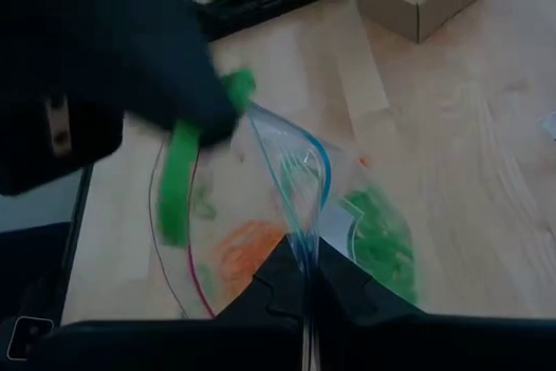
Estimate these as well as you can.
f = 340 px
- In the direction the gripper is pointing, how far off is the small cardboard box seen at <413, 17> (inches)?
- 12.5 inches forward.
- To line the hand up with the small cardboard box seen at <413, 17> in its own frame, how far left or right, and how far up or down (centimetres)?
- Go 15.0 centimetres to the right and 10.4 centimetres up.
